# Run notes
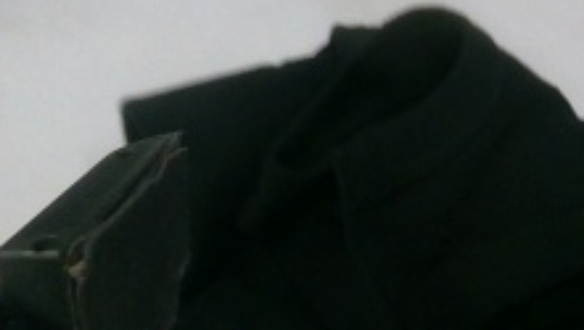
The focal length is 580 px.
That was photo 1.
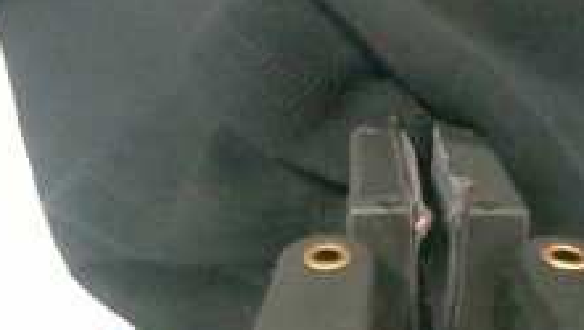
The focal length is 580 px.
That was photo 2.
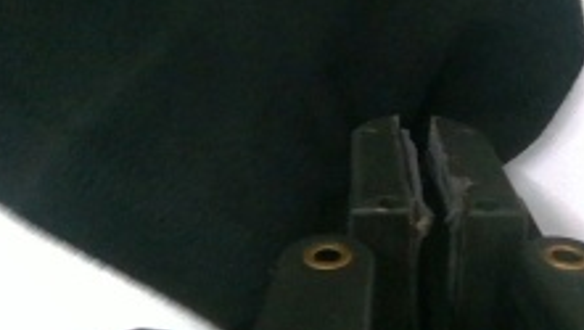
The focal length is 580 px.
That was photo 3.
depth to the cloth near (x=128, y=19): 13.3 cm
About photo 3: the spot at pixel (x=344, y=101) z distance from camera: 12.2 cm
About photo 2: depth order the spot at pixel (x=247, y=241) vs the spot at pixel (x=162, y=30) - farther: the spot at pixel (x=162, y=30)
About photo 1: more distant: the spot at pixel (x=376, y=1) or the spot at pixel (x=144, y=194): the spot at pixel (x=376, y=1)
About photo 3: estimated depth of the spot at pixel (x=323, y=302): 6.5 cm
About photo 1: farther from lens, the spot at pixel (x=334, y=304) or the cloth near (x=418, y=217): the spot at pixel (x=334, y=304)
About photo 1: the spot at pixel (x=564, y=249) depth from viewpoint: 14.3 cm
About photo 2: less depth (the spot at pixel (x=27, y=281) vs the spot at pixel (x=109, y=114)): the spot at pixel (x=27, y=281)
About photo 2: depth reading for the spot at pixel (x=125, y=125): 18.8 cm
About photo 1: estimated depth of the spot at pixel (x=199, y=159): 20.0 cm
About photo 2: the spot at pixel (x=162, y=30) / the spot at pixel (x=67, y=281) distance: 9.4 cm
